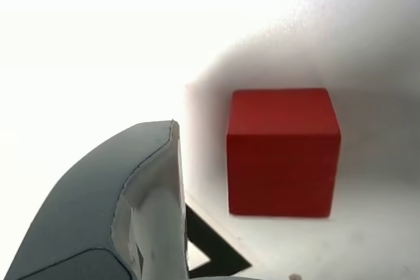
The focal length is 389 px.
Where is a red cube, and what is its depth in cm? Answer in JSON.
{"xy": [283, 151], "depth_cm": 14.2}
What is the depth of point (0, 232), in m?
0.26
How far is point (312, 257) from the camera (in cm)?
22.0
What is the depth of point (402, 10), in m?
0.14
